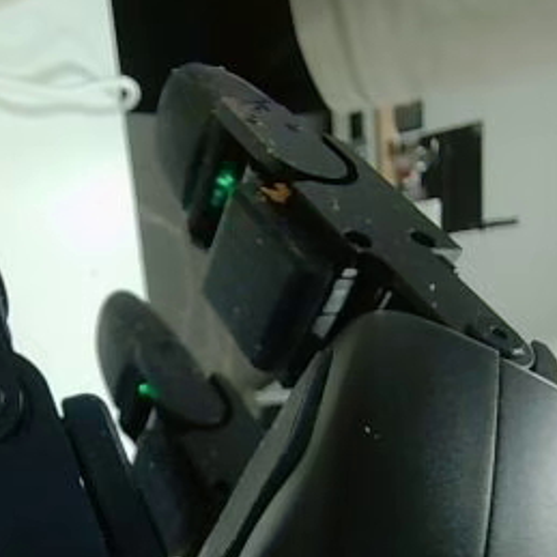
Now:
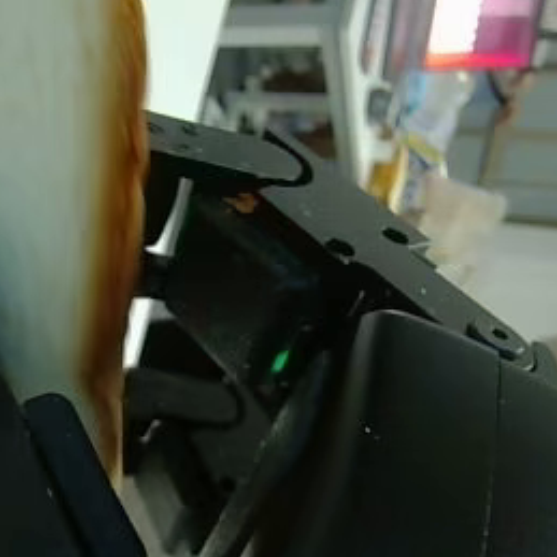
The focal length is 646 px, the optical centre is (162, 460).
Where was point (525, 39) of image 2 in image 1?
out of view
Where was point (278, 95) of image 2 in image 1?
out of view
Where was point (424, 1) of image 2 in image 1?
out of view
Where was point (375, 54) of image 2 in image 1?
out of view
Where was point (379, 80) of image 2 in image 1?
out of view
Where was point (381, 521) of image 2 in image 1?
on the gripper
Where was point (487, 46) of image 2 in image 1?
out of view
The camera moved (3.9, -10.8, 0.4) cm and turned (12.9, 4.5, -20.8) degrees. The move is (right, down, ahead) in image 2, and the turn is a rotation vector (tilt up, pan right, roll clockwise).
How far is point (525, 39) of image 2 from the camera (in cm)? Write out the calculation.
Same point in image 1: out of view, so can't triangulate
Depth ≈ 138.8 cm
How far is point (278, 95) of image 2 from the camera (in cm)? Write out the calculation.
Same point in image 1: out of view, so can't triangulate
Depth ≈ 294.8 cm
